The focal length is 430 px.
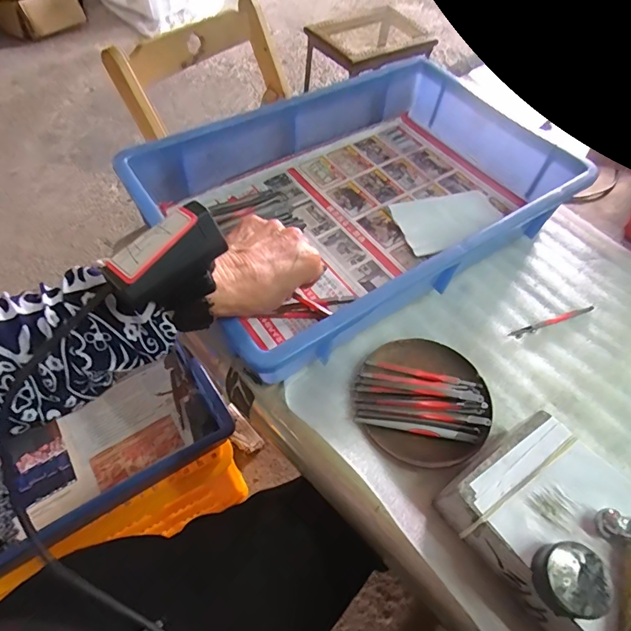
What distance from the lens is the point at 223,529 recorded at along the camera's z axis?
1.347 ft

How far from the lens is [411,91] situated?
0.592 m

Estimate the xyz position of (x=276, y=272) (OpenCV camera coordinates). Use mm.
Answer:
(-29, -32, 320)

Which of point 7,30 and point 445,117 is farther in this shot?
point 7,30

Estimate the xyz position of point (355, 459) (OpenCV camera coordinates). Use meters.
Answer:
(0.031, 0.110, 0.330)

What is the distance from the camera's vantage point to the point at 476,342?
1.367ft

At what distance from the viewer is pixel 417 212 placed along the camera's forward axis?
507 mm

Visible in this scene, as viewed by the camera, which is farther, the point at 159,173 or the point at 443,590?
the point at 159,173

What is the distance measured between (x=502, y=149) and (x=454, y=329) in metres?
0.267

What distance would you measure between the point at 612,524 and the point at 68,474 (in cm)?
63.9

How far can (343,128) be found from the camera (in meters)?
0.571

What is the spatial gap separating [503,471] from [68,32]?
219.5 cm

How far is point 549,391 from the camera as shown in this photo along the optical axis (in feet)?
1.295

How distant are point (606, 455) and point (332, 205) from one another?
36.8 centimetres

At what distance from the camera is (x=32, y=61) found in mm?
1652

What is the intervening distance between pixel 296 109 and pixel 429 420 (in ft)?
1.259

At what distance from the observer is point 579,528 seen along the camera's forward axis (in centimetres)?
27.7

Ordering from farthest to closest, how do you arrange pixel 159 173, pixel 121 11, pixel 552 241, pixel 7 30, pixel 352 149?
pixel 121 11
pixel 7 30
pixel 352 149
pixel 552 241
pixel 159 173

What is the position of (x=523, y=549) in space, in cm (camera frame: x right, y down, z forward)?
(13.1, 14.7, 27.1)

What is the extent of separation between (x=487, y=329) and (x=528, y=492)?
17.5 cm

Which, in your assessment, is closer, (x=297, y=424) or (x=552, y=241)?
(x=297, y=424)

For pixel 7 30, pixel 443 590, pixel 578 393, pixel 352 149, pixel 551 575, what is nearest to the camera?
pixel 551 575

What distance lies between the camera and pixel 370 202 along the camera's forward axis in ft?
1.701
